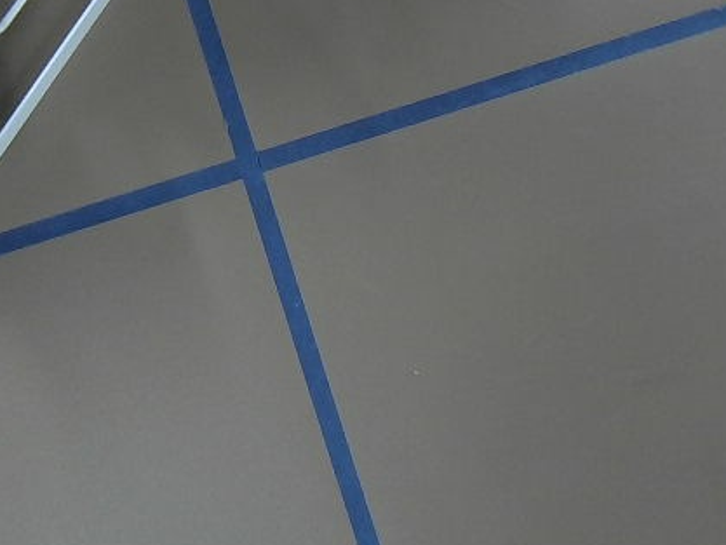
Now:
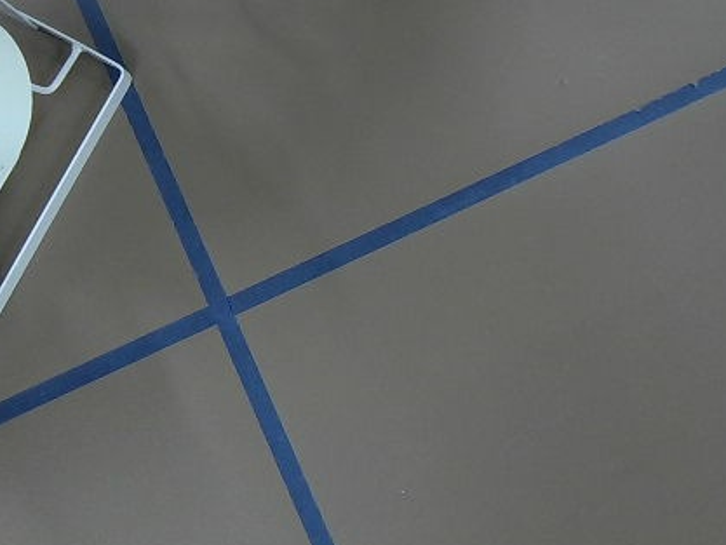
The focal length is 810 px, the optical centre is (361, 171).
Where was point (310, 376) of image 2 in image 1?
[335, 245]
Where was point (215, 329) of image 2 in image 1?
[240, 184]
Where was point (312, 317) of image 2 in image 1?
[344, 184]
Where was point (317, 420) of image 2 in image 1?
[337, 290]
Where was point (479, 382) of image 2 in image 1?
[509, 272]
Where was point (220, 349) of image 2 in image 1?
[243, 205]
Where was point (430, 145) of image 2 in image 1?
[493, 18]
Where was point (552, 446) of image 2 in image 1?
[575, 346]
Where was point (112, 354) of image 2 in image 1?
[129, 195]
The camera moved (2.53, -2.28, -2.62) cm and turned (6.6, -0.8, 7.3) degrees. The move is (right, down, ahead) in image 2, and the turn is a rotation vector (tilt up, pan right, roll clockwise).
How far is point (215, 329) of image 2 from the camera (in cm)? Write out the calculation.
In image 1: (240, 184)
Lens distortion: small
Without the rotation = (240, 184) rotated by (-6.6, 0.8, -7.3) degrees = (259, 292)
Disparity in x = 259 - 215 = 44 px
Pixels from centre = 259 - 361 = -102 px
Depth = (focal length × move right - pixels from centre × move ahead) / disparity = (810 × 2.53 - (-102) × (-2.62)) / 44 = (2049.3 - 267.24) / 44 = 1782.06 / 44 = 40.5 cm
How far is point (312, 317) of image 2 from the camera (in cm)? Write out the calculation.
In image 1: (344, 184)
Lens distortion: small
Without the rotation = (344, 184) rotated by (-6.6, 0.8, -7.3) degrees = (363, 279)
Disparity in x = 363 - 312 = 51 px
Pixels from centre = 363 - 361 = 2 px
Depth = (focal length × move right - pixels from centre × move ahead) / disparity = (810 × 2.53 - 2 × (-2.62)) / 51 = (2049.3 - (-5.24)) / 51 = 2054.54 / 51 = 40.3 cm
